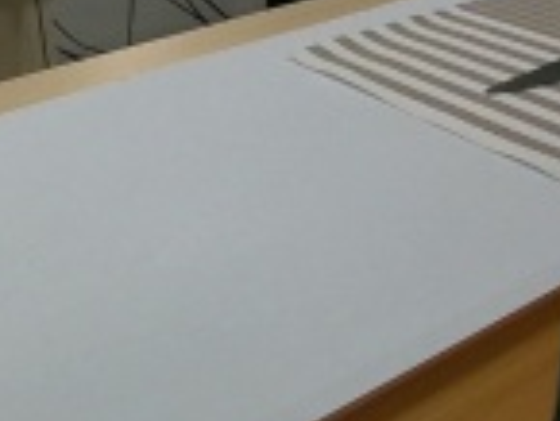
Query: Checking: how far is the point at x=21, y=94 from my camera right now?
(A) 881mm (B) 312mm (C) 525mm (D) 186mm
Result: C
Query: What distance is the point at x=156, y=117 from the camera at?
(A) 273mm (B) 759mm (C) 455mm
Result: C
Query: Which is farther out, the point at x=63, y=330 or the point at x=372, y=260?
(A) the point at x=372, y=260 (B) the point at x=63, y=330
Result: A
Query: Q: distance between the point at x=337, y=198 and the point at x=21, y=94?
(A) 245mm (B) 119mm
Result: A
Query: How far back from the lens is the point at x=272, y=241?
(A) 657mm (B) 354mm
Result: B
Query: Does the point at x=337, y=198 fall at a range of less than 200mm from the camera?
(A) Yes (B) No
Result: B
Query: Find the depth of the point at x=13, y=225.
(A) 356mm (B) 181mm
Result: A
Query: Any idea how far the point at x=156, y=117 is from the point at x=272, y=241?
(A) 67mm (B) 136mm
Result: B
